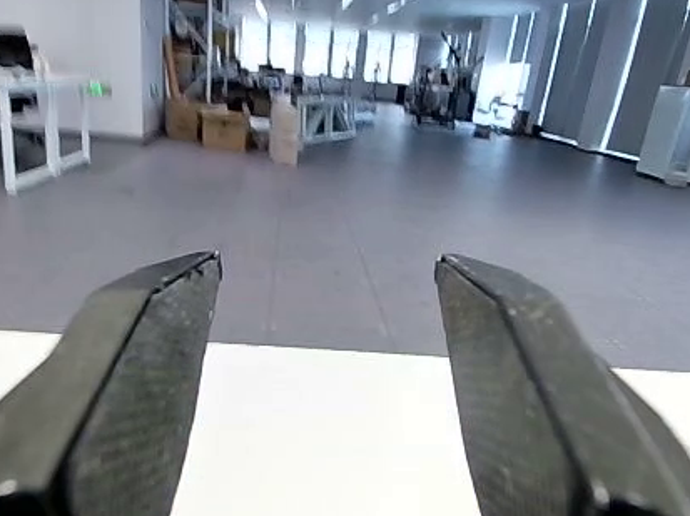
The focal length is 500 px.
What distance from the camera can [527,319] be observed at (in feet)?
0.224

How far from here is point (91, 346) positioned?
6.2 centimetres

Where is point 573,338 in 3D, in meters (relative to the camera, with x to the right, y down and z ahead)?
(0.029, 0.010, 0.066)

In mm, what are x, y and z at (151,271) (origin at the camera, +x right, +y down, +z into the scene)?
(-31, 2, 80)

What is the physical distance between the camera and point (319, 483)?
0.337m

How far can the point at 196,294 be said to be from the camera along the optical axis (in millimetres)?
87

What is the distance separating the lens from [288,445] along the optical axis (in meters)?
0.367

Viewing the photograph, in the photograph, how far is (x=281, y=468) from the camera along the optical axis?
34.6cm

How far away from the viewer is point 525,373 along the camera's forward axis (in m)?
0.062

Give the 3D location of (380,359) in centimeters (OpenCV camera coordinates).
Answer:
(3.3, 9.6, 48.0)

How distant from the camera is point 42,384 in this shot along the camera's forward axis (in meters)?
0.058

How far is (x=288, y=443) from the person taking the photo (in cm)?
36.7
